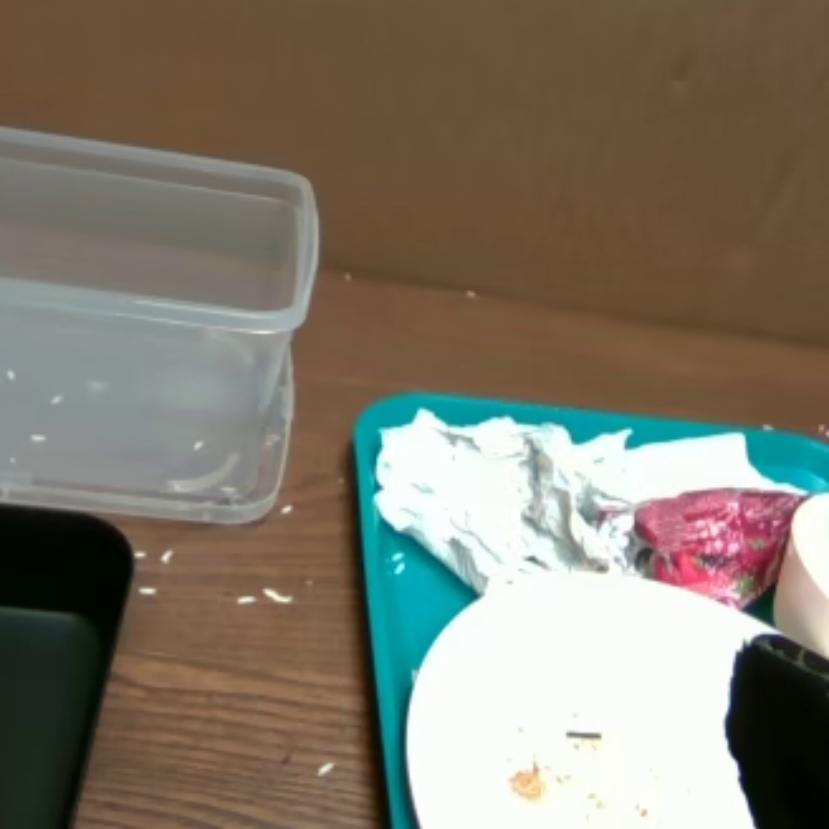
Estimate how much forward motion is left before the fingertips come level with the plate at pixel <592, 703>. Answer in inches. 5.4 in
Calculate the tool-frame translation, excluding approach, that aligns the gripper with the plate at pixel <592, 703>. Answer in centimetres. right 8.9 cm, then down 15.9 cm
